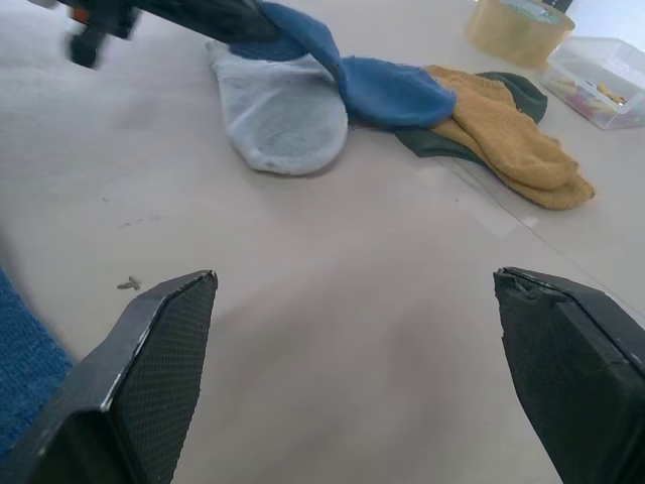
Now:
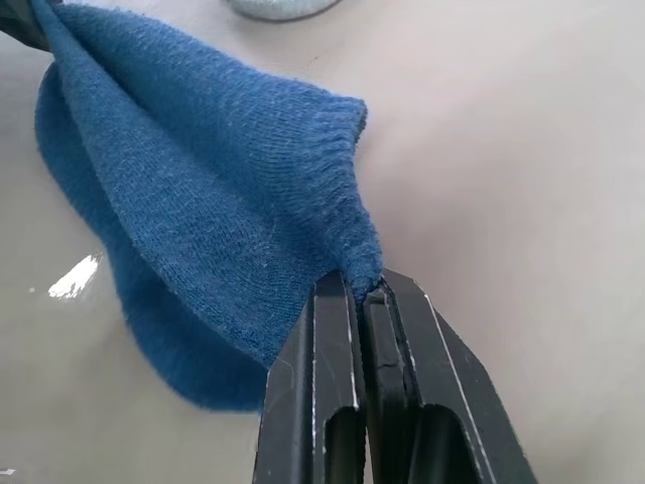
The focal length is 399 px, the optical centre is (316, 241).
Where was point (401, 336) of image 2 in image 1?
on the gripper
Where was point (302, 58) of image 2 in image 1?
[126, 231]
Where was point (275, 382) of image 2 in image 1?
on the gripper
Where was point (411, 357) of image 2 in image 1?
on the gripper
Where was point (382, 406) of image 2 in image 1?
on the gripper
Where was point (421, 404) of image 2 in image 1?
on the gripper
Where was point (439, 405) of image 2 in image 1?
on the gripper
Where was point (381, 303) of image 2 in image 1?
on the gripper
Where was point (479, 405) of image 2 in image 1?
on the gripper
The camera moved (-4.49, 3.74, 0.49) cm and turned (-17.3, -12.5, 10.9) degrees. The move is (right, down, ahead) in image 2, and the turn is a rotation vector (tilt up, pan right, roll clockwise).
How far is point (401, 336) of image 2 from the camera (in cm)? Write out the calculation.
In image 1: it moves with the camera, so can't triangulate
Estimated depth ≈ 6.7 cm
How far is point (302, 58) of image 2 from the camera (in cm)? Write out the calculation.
In image 1: (126, 231)
Lens distortion: small
Corrected for the turn = (126, 231) rotated by (17.3, 12.5, -10.9) degrees = (209, 139)
Shift in x = 209 - 302 = -93 px
Pixels from centre = 209 - 316 = -107 px
Depth = (focal length · move right - pixels from centre · move ahead) / shift = (399 · (-4.49) - (-107) · 0.49) / (-93) = (-1791.51 - (-52.43)) / (-93) = -1739.08 / (-93) = 18.7 cm
